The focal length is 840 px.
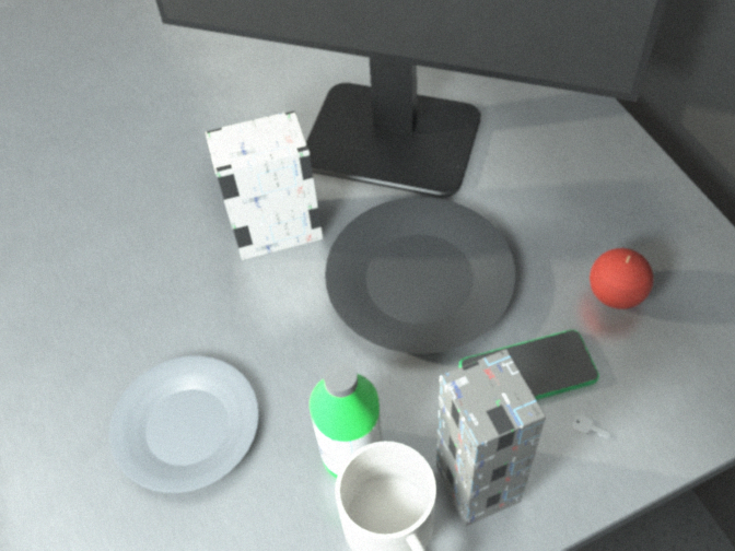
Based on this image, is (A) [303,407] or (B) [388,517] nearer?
(B) [388,517]

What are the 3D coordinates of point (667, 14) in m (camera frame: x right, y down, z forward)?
(0.400, -0.348, 1.114)

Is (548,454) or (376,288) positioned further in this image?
(376,288)

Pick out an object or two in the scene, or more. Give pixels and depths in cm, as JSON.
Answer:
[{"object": "plate", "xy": [184, 424], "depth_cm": 91.9}, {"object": "monitor", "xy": [442, 39], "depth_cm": 97.6}, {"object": "box", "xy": [487, 435], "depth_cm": 67.9}]

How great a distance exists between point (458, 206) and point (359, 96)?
0.801 ft

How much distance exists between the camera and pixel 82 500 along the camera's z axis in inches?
34.71

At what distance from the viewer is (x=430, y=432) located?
903mm

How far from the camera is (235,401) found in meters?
0.925

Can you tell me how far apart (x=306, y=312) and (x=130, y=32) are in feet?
1.932

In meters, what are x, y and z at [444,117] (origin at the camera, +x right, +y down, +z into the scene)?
(0.106, -0.216, 1.152)

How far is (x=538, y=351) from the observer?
37.10 inches

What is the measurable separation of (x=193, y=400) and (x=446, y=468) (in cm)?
29.5

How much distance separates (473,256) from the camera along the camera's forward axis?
1.023m

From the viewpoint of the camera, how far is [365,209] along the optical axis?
108.0cm

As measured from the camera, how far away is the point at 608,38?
90.9 centimetres

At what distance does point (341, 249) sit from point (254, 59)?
1.278 ft

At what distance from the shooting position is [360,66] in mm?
1232

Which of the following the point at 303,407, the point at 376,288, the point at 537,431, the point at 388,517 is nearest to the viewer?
the point at 537,431
